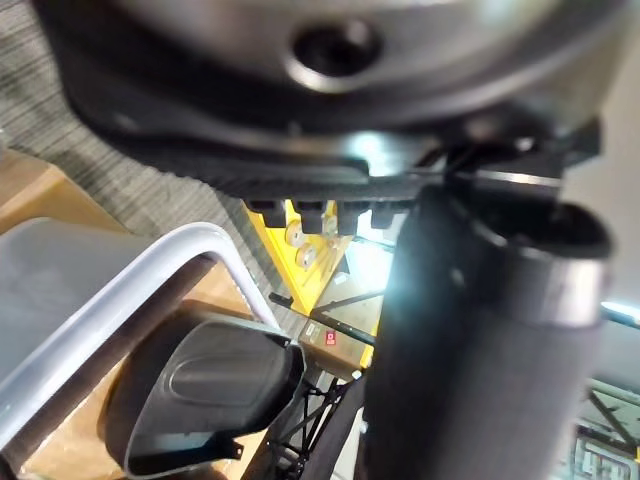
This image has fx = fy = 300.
<question>I want to know how far the spot at column 151, row 455 is from the camera. Measure in inches. Answer in a sentence.</question>
<answer>The spot at column 151, row 455 sits about 11.1 inches away.</answer>
<question>Could you estimate how far the spot at column 290, row 387 is from the camera? Measure in inches. Answer in a sentence.</question>
<answer>That's 19.5 inches.</answer>
<question>which of the spot at column 381, row 186 and the spot at column 161, row 177 does the camera see from farther away
Answer in a sentence.</question>
<answer>The spot at column 161, row 177 is further.</answer>
